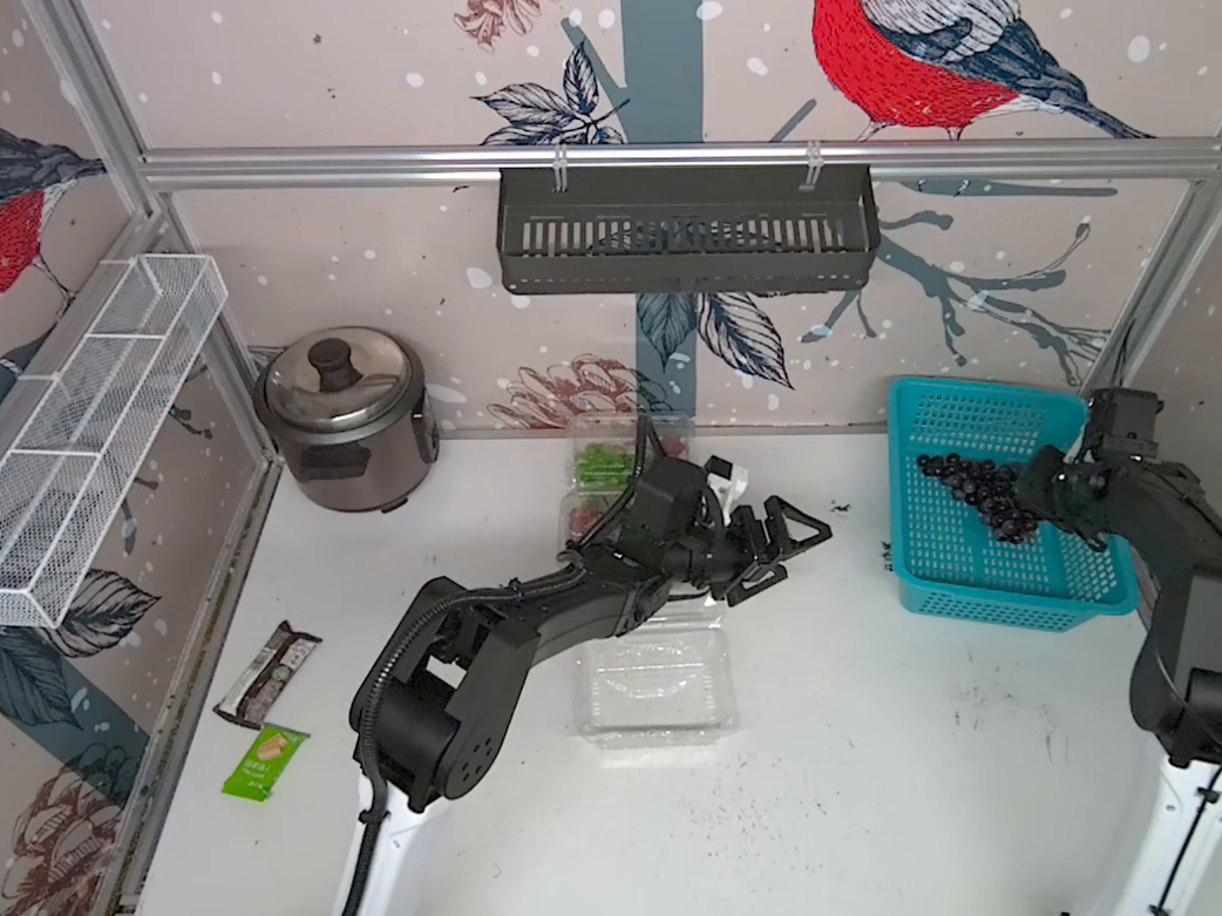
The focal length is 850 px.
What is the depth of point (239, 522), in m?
1.210
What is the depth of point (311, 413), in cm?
106.1
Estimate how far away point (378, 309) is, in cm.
112.7
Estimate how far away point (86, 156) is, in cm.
88.9
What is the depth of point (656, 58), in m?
0.900
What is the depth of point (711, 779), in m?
0.912
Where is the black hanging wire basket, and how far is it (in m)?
(564, 230), 0.957 m
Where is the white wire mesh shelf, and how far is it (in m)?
(141, 331), 0.912 m
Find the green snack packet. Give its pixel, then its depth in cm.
(255, 774), 90.6 cm
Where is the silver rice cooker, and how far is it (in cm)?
(351, 414), 101.4 cm
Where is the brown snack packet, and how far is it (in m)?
(265, 678), 0.972 m
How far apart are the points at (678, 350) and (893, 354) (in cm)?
30.1
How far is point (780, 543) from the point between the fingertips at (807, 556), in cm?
10.7
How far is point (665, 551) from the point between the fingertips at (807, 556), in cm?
20.2
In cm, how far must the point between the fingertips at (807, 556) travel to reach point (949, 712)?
24.3
